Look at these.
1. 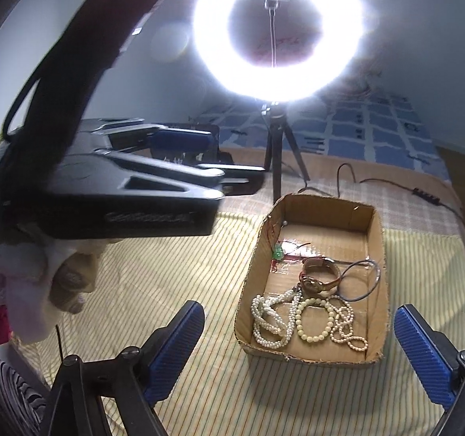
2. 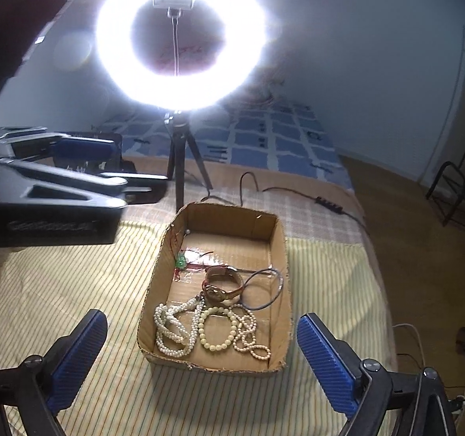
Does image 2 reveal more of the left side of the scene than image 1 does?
no
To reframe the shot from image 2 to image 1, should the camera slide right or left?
left
